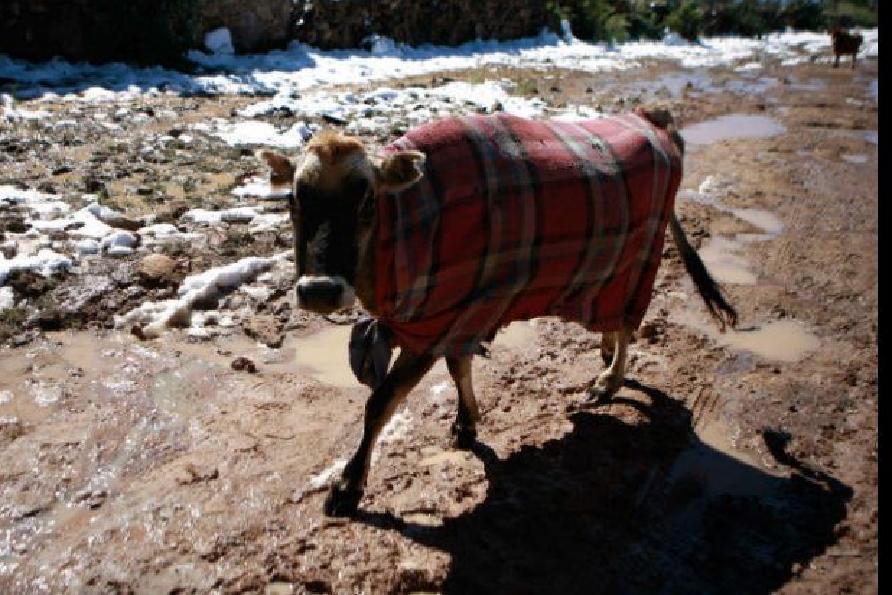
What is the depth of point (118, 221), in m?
5.328
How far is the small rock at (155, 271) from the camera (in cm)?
465.6
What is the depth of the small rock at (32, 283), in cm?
434.0
